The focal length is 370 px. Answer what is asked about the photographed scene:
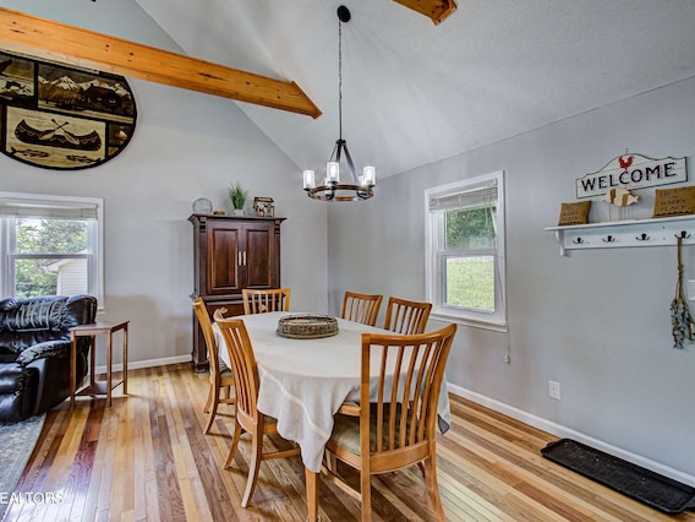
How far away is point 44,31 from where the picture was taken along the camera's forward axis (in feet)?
9.67

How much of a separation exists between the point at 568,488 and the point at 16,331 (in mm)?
4591

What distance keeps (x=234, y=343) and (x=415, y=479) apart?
1.37 metres

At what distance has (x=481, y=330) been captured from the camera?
3352 mm

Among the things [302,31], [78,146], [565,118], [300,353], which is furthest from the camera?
[78,146]

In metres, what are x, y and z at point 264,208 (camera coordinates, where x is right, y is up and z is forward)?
(-1.10, 0.69, 4.88)

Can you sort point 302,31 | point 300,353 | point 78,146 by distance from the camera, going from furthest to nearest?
point 78,146 > point 302,31 > point 300,353

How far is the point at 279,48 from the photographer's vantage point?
3.81 meters

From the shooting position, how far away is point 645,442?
2307 mm

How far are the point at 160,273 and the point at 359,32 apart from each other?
354cm

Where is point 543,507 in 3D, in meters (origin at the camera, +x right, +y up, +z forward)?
(1.05, -1.31, 1.96)

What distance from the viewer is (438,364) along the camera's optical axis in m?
1.71

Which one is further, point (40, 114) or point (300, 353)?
point (40, 114)

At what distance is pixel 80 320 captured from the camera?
3.52m

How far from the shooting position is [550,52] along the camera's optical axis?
7.83ft

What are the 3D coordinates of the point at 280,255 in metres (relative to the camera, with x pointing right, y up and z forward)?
(-0.97, 0.08, 5.31)

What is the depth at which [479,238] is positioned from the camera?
349 cm

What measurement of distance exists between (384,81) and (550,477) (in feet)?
10.7

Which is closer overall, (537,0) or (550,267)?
(537,0)

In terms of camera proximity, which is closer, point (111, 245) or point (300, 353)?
point (300, 353)

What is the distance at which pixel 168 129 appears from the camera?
463 centimetres

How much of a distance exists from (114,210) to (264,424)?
361 centimetres

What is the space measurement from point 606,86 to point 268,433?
9.84ft
